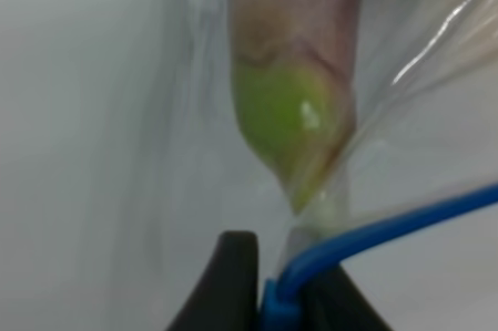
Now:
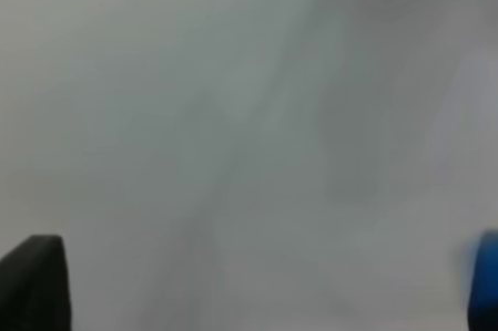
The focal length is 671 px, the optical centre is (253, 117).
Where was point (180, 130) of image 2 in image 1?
[38, 283]
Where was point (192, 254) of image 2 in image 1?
out of view
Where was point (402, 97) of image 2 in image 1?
[228, 212]
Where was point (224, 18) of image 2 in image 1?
[63, 165]
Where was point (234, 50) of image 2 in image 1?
[76, 195]
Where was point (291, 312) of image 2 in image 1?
out of view
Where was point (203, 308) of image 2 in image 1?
out of view
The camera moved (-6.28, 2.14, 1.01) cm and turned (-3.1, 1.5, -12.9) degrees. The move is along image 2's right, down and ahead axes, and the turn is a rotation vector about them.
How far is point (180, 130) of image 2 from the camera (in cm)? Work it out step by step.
In image 1: (38, 283)
Lens distortion: small
Without the rotation = (38, 283) rotated by (3.1, -1.5, 12.9) degrees = (-7, 193)
Shift in x = -7 - 180 = -187 px
Pixels from centre = -7 - 253 = -260 px
Depth = (focal length * move right - pixels from centre * move ahead) / shift = (671 * (-6.28) - (-260) * 1.01) / (-187) = (-4213.88 - (-262.6)) / (-187) = -3951.28 / (-187) = 21.1 cm
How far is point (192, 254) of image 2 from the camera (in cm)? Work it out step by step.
In image 1: out of view, so can't triangulate
Depth: about 20.3 cm
